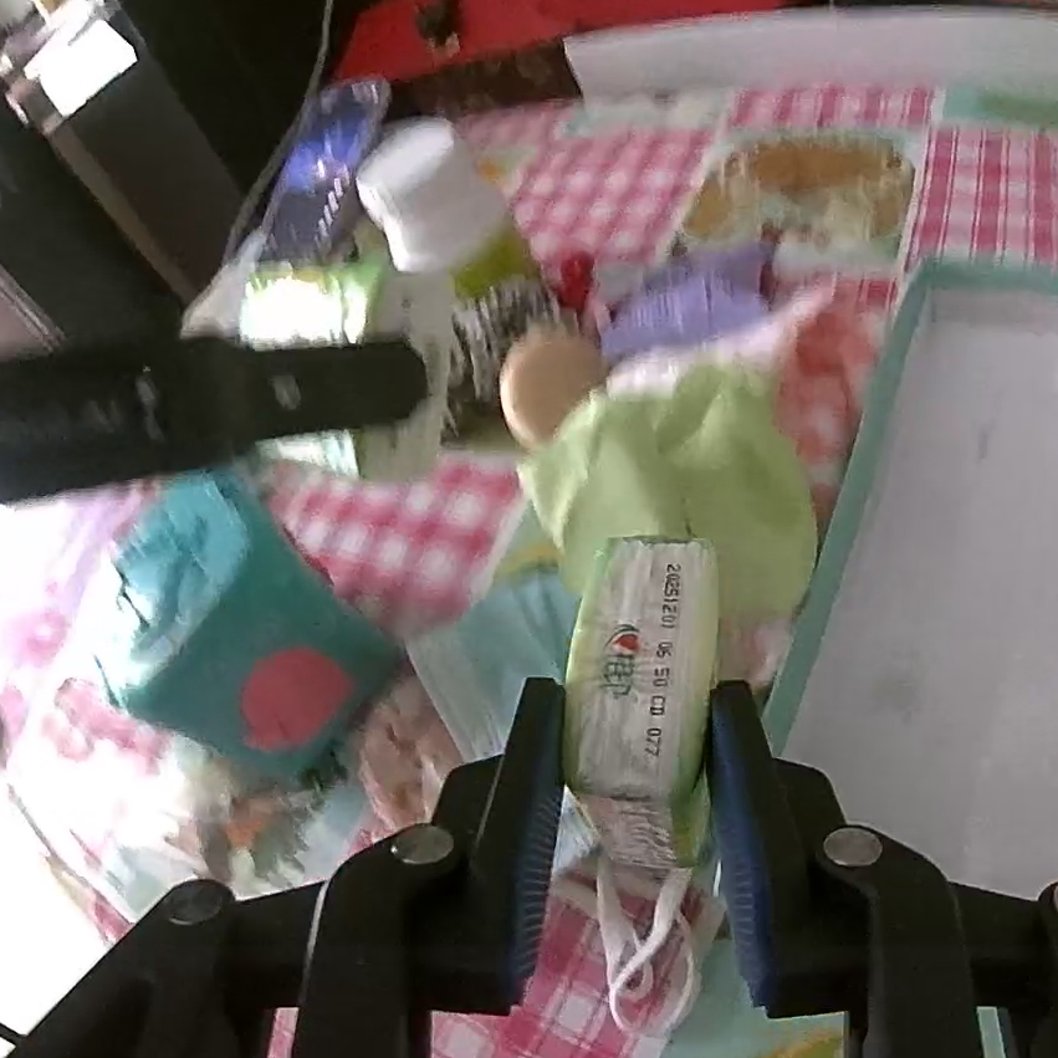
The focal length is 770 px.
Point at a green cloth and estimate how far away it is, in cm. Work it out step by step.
Position in the image: (699, 461)
Endpoints: (553, 540), (804, 474)
Size in the image = sqrt((804 - 553)**2 + (540 - 474)**2) = 260 px
Physical size ~ 7.2 cm
Distance = focal length * physical size / size in the image = 770 * 7.2 / 260 = 21.3 cm
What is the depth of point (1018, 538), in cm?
21.7
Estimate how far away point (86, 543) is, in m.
0.39
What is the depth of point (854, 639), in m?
0.22
